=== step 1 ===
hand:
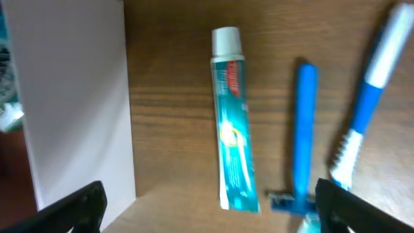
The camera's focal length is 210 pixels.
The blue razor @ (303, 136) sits 0.15 meters from the camera.
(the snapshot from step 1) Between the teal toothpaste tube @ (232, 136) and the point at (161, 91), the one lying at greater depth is the point at (161, 91).
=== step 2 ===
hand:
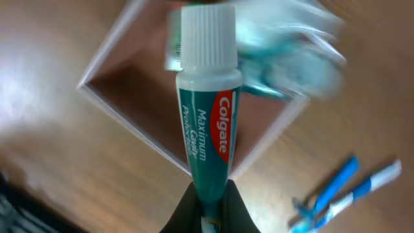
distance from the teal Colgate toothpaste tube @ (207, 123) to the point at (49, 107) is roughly 0.35 meters
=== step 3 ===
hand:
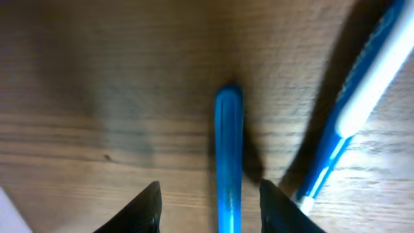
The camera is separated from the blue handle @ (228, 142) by 0.09 meters.
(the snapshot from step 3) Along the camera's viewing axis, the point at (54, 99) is 0.10 meters out.
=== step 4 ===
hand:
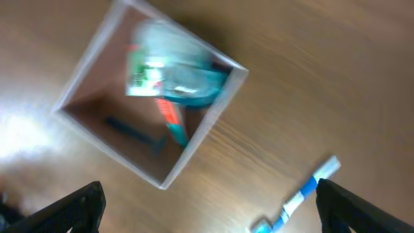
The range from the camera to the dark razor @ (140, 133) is 0.38 meters.
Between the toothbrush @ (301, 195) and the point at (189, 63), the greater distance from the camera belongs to the toothbrush @ (301, 195).
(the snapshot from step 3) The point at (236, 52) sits 0.08 meters from the camera.
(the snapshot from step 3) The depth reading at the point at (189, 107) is 0.09 meters.
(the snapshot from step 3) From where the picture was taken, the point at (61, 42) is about 0.09 meters away.
